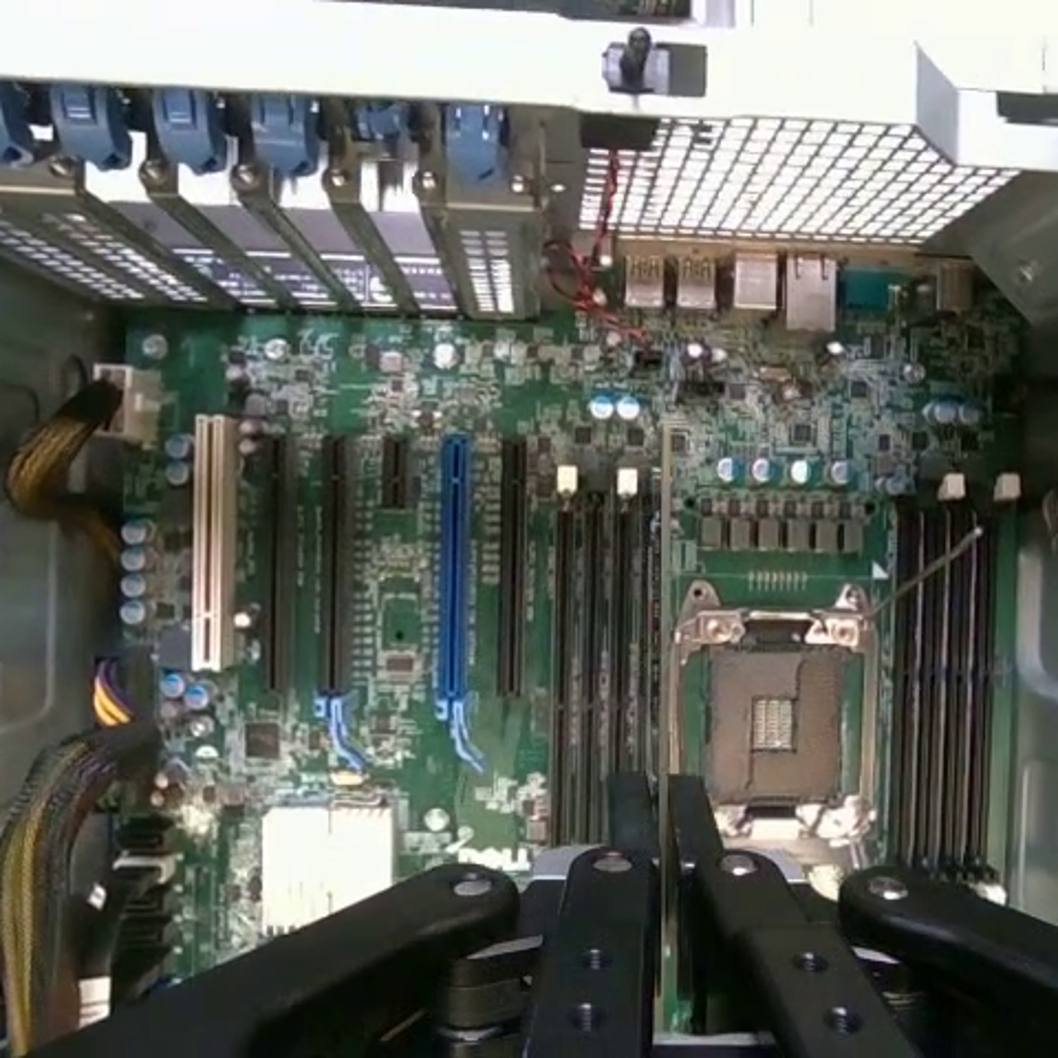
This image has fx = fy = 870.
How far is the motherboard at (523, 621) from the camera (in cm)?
31.0
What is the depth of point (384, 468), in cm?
29.7
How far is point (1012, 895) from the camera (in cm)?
31.6
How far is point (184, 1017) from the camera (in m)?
0.075
